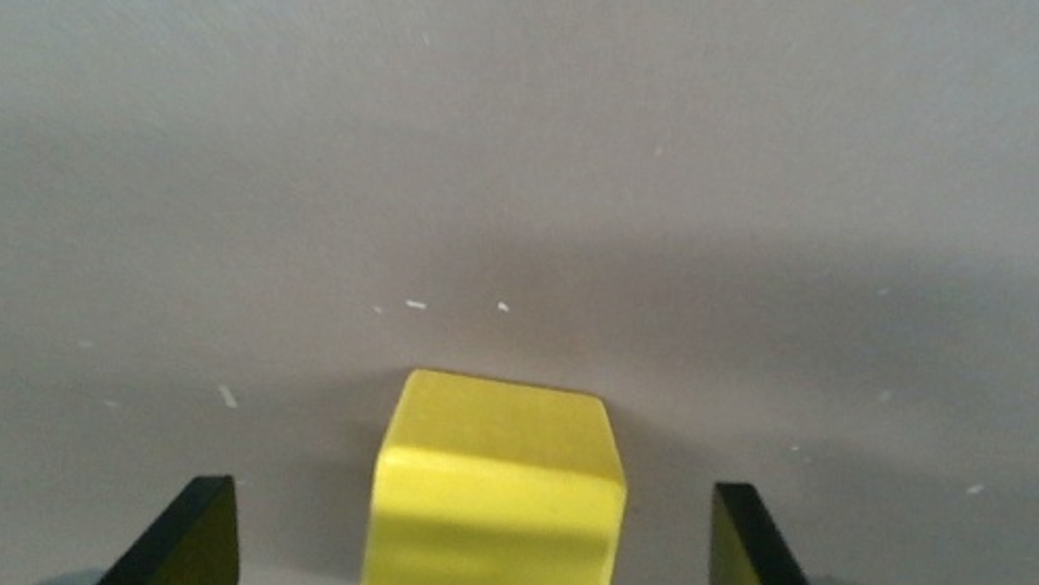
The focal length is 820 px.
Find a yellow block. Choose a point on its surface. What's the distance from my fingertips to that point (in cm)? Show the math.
Where the fingertips would meet: pixel (481, 503), depth ≈ 16.4 cm
Yellow block: pixel (499, 476), depth ≈ 16.0 cm
Ahead = object depth - fingertip depth = 16.0 - 16.4 = -0.4 cm
Right of the fingertips ≈ 0.4 cm
Down from the fingertips ≈ -0.7 cm
Straight-line distance = √(ahead² + right² + down²) = √((-0.4)² + 0.4² + (-0.7)²) = 0.9 cm
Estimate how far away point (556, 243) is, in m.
0.199
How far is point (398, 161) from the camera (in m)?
0.196
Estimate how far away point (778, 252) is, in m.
0.199
